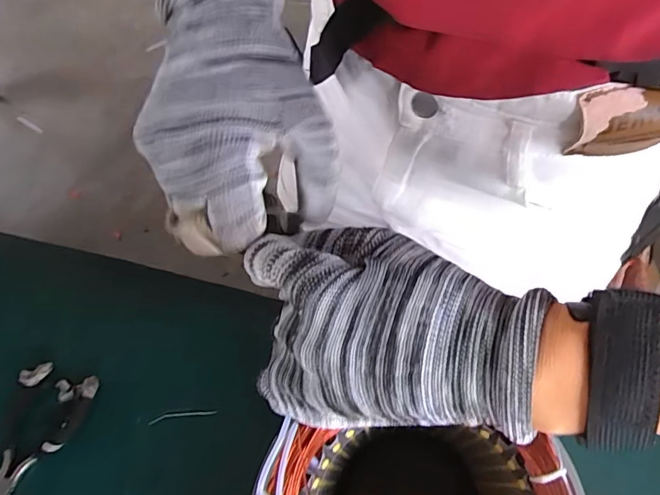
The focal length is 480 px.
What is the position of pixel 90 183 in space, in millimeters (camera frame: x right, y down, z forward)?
(-624, -170, 1339)

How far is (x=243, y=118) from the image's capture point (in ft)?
0.690

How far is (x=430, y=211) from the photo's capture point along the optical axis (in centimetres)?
36.8

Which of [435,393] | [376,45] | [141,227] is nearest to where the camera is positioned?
[435,393]

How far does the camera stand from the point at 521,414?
0.167m

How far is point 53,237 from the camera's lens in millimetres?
1187

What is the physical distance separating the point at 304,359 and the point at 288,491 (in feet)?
0.205

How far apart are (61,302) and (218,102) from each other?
314 mm

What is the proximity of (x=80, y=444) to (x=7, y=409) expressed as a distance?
67 millimetres

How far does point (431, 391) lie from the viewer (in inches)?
7.08

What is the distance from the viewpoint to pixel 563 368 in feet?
0.529

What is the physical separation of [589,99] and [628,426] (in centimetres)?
15.9

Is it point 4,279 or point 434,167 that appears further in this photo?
point 4,279

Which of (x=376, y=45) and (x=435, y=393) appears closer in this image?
(x=435, y=393)

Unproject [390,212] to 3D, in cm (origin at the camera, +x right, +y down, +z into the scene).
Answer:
(5.0, -2.9, 38.7)

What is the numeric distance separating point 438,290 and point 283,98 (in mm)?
112

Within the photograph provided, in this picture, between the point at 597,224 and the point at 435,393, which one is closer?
the point at 435,393

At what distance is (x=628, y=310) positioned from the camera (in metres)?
0.151

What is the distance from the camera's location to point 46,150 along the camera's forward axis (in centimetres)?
141.9

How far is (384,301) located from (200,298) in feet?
0.911

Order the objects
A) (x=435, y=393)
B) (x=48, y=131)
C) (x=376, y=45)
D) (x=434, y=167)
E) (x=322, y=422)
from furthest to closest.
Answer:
(x=48, y=131)
(x=434, y=167)
(x=376, y=45)
(x=322, y=422)
(x=435, y=393)

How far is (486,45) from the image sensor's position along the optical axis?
233 millimetres

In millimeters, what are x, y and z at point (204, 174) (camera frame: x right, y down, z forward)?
(-52, -31, 207)
